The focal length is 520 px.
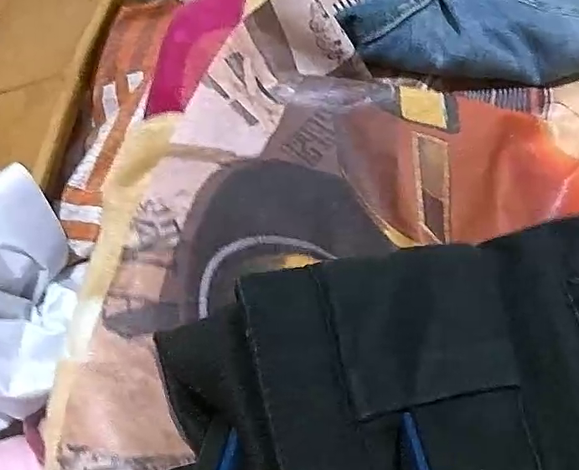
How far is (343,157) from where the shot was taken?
20.0 centimetres

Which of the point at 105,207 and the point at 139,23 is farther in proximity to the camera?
the point at 139,23

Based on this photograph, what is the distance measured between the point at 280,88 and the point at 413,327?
135mm

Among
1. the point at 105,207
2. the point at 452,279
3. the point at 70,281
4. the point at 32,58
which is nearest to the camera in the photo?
the point at 452,279

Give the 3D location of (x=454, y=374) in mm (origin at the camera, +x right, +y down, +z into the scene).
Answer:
(38, 32, 111)

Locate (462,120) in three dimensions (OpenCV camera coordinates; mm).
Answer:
(73, -51, 210)

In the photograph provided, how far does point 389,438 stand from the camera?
10.3 centimetres

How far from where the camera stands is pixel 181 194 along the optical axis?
0.154 metres

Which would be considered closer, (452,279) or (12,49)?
(452,279)

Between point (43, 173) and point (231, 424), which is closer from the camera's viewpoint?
point (231, 424)

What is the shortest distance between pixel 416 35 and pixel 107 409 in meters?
0.213

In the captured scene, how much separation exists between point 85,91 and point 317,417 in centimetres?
33.0

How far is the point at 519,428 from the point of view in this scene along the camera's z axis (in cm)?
10.2

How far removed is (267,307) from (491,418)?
0.059 metres

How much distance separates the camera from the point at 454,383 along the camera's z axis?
11.0 cm

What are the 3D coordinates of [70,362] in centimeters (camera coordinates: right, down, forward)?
(-6.2, 3.4, 13.1)

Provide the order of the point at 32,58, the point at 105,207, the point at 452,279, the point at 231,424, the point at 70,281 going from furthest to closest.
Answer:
the point at 32,58 > the point at 70,281 > the point at 105,207 > the point at 452,279 > the point at 231,424

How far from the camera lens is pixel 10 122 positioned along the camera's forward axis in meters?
0.320

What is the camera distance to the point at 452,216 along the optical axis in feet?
0.622

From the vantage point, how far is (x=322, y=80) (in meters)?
0.223

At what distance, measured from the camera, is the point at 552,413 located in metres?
0.103

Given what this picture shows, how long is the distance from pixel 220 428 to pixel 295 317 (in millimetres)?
32

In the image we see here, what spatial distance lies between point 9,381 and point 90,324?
14.1cm
